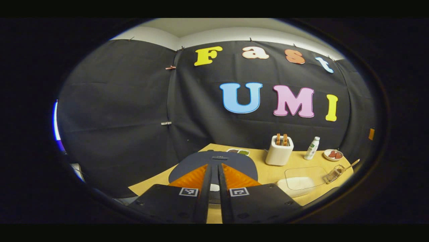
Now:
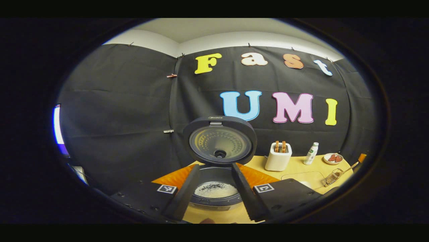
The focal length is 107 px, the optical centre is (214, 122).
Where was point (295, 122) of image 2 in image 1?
[296, 116]
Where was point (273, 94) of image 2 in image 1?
[274, 86]
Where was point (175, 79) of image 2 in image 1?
[174, 71]
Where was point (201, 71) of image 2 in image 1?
[201, 63]
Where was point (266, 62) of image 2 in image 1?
[267, 56]
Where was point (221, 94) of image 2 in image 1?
[221, 86]
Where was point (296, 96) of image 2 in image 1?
[297, 90]
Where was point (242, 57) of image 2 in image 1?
[243, 50]
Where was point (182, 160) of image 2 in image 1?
[180, 154]
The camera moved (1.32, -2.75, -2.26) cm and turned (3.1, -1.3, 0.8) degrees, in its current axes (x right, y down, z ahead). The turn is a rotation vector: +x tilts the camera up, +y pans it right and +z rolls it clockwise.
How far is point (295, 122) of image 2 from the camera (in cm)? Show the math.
In image 1: (296, 116)
Lens distortion: too large to triangulate
Depth ≈ 67.8 cm
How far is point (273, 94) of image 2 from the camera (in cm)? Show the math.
In image 1: (274, 86)
Lens distortion: too large to triangulate
Depth ≈ 71.4 cm
